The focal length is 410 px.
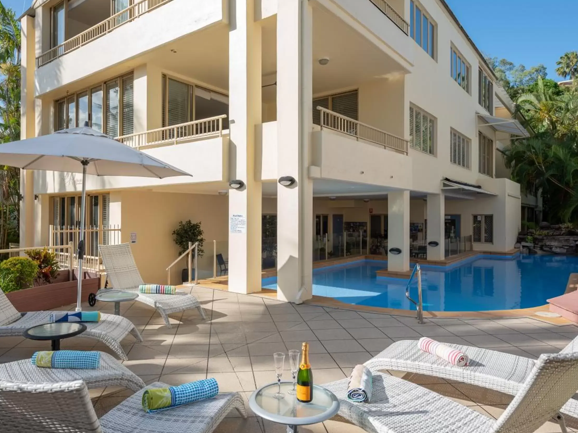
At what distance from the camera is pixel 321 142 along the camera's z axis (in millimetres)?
8478

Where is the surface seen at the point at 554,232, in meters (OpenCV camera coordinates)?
(14.59, 0.86, 24.04)

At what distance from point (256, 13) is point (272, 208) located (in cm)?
842

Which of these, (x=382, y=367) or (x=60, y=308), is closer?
(x=382, y=367)

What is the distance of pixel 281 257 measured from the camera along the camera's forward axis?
833 centimetres

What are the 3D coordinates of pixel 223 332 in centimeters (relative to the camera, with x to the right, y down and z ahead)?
(-95, 167, 598)

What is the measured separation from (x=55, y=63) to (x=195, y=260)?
8.72 m

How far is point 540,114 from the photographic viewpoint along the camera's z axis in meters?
27.0

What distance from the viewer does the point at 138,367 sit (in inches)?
177

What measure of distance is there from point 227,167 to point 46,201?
363 inches

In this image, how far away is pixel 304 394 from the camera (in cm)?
271

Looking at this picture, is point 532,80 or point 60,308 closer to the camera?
point 60,308

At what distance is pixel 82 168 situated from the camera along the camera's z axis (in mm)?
6154

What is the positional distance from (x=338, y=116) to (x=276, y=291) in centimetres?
426

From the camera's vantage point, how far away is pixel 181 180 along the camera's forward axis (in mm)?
9648

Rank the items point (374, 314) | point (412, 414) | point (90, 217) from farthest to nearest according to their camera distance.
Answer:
point (90, 217) > point (374, 314) > point (412, 414)

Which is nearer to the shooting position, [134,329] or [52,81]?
[134,329]

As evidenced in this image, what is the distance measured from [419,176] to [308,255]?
7.35m

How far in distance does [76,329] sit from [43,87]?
504 inches

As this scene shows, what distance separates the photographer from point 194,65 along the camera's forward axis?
37.7 ft

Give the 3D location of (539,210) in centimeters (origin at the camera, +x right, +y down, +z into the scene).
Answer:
(1787, -48, 3107)

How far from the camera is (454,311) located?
1022 cm

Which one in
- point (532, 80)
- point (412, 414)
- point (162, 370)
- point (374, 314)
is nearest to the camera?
point (412, 414)
